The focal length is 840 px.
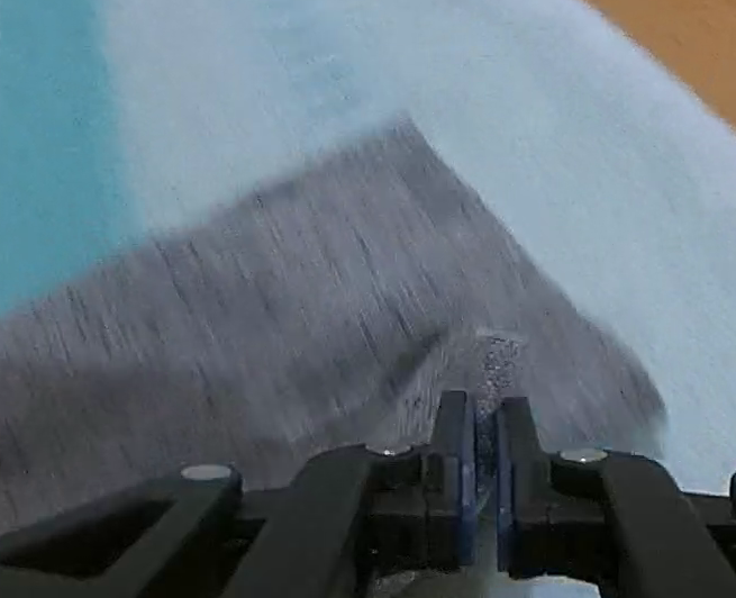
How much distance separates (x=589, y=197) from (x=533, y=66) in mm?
72

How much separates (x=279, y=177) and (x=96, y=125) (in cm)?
9.4

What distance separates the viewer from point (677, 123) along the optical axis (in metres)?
0.270

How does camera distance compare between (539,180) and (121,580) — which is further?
(539,180)

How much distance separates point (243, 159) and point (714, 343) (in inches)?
6.71

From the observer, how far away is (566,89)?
0.291 metres

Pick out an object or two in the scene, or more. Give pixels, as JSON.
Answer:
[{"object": "pants", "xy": [267, 302]}]

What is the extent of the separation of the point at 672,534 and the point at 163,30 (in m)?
0.339

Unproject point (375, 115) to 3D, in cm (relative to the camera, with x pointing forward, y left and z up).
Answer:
(29.6, -0.2, 6.6)

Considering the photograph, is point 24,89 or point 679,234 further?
point 24,89

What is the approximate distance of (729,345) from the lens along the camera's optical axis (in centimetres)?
21.3

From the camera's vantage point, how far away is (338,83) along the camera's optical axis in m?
0.312

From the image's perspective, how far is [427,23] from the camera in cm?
32.9

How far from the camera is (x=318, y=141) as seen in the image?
29.2 centimetres

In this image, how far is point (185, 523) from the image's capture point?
0.082 metres

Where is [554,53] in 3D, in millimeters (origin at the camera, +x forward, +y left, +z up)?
(305, -70, 94)

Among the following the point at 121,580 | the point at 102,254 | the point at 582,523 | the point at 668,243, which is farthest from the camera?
the point at 102,254

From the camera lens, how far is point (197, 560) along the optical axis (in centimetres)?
8.0
